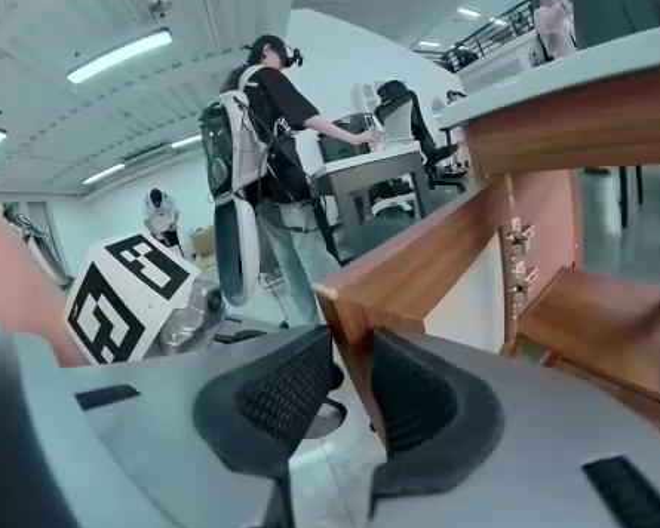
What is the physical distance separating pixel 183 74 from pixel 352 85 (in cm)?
262.0

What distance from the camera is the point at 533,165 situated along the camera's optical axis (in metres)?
0.170

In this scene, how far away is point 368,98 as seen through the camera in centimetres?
301.5

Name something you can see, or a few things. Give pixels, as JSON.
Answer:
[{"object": "cabinet shelf", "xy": [616, 343]}]

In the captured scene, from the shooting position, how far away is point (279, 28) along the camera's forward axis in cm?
174.7

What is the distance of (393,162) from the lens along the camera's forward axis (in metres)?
0.775

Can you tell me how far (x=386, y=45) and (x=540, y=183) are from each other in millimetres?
4869

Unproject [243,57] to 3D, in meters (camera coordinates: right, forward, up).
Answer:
(-1.318, 2.251, 2.844)

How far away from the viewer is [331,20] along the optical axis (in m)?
2.534

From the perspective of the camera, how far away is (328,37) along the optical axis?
2.591 meters

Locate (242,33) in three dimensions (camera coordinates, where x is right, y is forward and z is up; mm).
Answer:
(-1220, 1840, 2841)

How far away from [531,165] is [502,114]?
6.7 cm

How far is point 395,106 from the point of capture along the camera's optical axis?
1627mm

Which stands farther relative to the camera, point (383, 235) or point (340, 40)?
point (340, 40)

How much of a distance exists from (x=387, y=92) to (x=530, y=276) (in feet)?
6.726

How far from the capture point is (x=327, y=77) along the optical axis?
2.726 m

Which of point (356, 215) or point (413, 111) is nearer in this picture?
point (356, 215)

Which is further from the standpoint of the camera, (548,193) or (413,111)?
(413,111)
